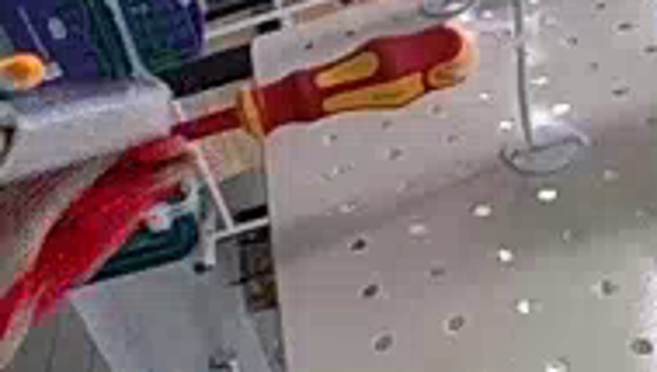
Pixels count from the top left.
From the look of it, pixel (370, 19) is 51.9 centimeters from the camera.
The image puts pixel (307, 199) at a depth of 38.2 centimeters.
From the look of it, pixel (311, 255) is 35.1 centimeters from the camera.
